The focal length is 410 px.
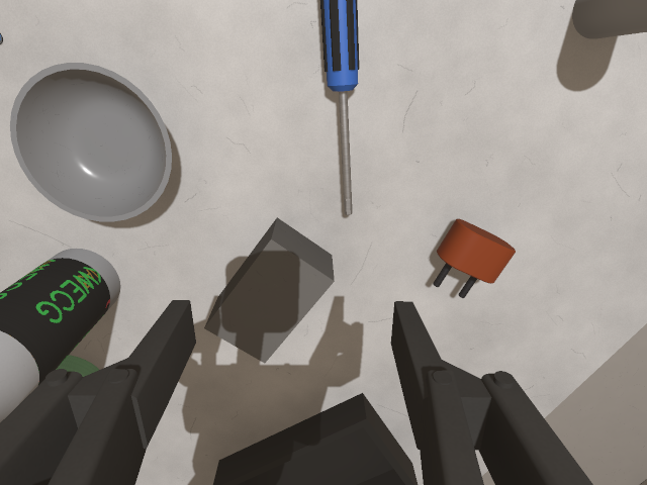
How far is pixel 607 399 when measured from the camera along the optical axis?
1.543m

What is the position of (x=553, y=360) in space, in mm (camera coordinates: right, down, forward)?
(168, 86, 299)

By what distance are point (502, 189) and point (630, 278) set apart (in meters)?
0.114

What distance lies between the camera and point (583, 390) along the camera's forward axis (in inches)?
60.02

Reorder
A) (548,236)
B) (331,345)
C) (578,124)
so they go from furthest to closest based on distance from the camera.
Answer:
1. (331,345)
2. (548,236)
3. (578,124)

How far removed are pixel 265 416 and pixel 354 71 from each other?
25.2 centimetres

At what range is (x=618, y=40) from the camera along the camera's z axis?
220 millimetres

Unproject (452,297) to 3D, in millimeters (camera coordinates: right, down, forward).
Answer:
(87, 37, 278)

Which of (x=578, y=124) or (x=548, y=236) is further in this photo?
(x=548, y=236)

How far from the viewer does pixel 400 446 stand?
1.077 feet

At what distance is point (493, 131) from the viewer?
237mm

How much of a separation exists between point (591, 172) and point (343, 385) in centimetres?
21.7

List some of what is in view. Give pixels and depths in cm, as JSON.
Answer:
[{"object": "bowl", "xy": [90, 141], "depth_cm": 23.1}, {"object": "tray", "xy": [326, 461], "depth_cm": 32.9}, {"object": "screwdriver", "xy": [342, 71], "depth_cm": 20.8}, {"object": "plug", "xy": [473, 255], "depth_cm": 23.7}, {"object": "bottle", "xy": [50, 318], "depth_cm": 20.4}, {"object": "block", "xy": [271, 291], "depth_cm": 23.2}]

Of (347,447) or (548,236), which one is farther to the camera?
(347,447)

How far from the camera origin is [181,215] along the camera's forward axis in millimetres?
253

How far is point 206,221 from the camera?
254 millimetres

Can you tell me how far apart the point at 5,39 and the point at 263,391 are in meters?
0.265

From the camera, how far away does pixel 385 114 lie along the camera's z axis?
23.2 cm
